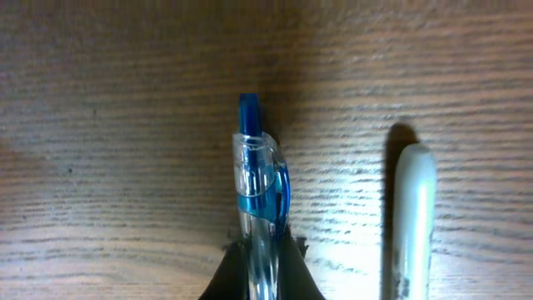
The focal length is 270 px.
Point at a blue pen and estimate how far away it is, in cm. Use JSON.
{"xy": [260, 166], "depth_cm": 8.0}
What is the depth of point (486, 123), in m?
0.08
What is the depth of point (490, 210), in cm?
8.9
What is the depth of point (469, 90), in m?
0.07
